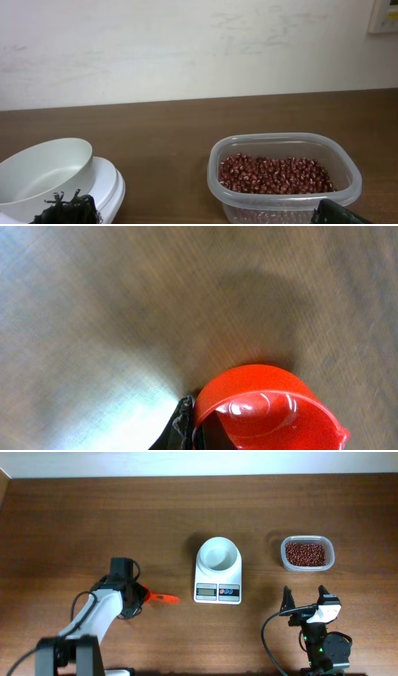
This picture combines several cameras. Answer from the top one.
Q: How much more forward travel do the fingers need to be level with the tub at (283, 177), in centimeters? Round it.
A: The tub at (283, 177): 15 cm.
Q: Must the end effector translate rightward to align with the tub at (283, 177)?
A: yes
